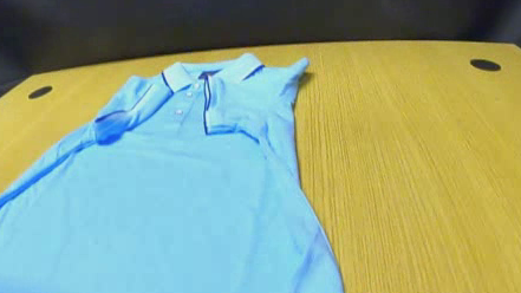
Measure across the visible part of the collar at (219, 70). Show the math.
Physical span ≈ 16.3 cm
Edges: (163, 78), (261, 65)
Apparent span = √((261 − 163)² + (78 − 65)²) = 99 px
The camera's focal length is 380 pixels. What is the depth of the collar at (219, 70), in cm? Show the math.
Depth = focal length × physical span / apparent span = 380 × 16.3 / 99 = 62.6 cm
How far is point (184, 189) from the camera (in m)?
0.361
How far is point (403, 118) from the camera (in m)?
0.425
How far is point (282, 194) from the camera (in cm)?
32.9
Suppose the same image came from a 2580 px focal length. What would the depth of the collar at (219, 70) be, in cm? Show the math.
Depth = focal length × physical span / apparent span = 2580 × 16.3 / 99 = 424.8 cm
